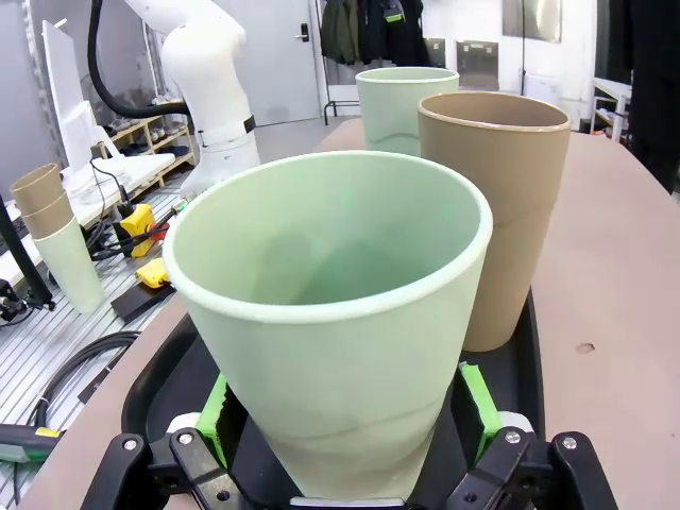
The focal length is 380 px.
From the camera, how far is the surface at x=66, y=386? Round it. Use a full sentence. Looking through the camera, the surface at x=66, y=386 is about 43 cm away.
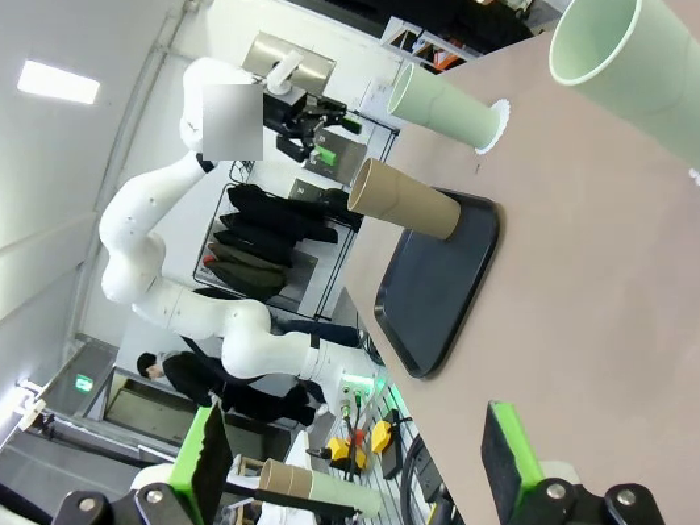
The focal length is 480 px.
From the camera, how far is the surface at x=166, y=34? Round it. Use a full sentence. Looking through the camera, the surface at x=166, y=34 is about 390 cm away.
